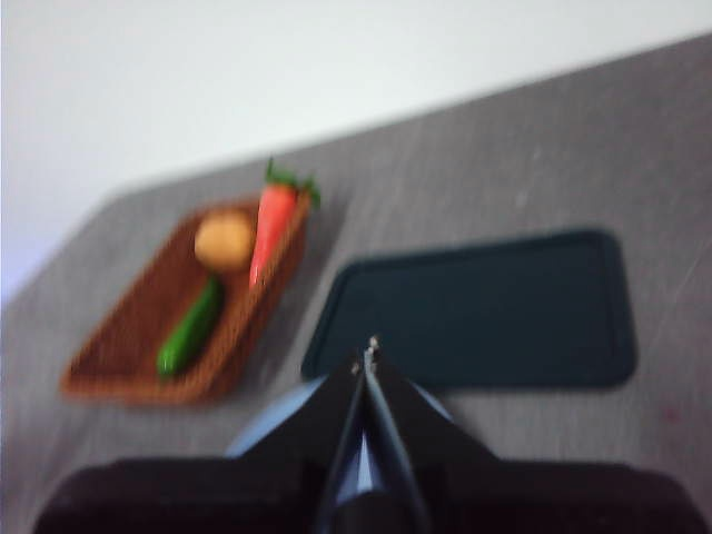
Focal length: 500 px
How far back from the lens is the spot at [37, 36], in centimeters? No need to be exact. It's roughly 80 cm from the lens.
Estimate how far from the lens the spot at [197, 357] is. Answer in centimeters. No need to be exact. That's 51 cm.
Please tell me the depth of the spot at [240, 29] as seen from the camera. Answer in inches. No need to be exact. Its depth is about 29 in.
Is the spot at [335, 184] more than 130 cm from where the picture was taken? No
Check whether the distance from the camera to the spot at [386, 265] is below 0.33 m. No
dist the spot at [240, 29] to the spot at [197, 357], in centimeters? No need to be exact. Around 49 cm.
